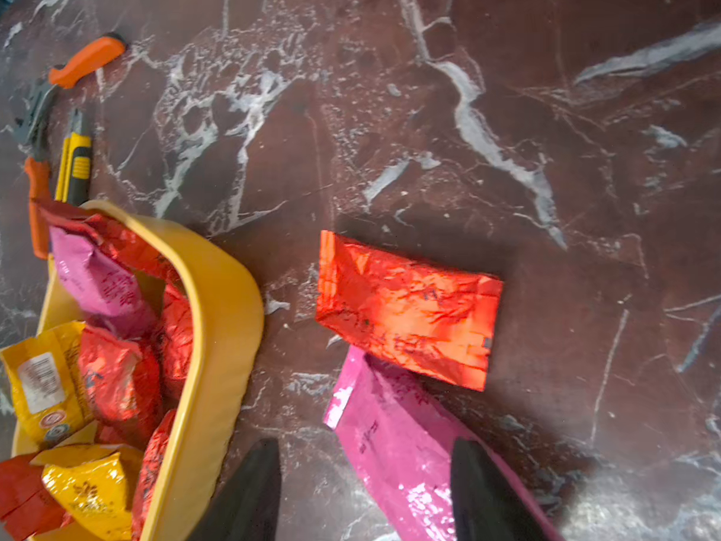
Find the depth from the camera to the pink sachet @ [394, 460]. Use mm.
199 millimeters
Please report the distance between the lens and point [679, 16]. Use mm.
162 millimeters
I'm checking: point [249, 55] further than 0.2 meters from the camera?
yes
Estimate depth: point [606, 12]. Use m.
0.174 meters
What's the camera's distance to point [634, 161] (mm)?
173 millimeters
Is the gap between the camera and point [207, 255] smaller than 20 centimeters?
no
